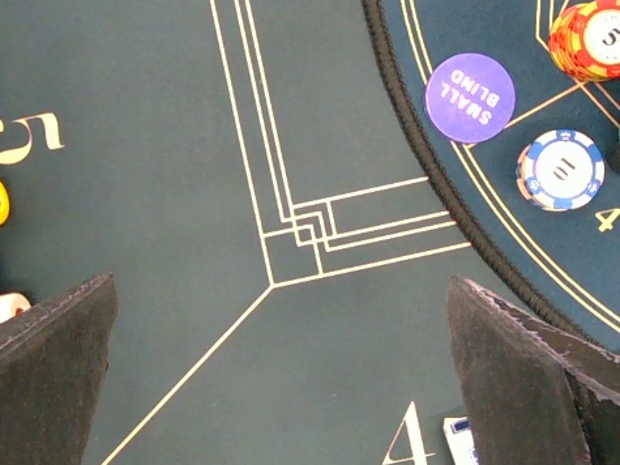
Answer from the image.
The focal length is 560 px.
The fingertips would come level with the blue-white chip after a forward move of 0.117 m.
The left/right displacement of the blue-white chip relative to the tool tip is 0.134 m to the right.
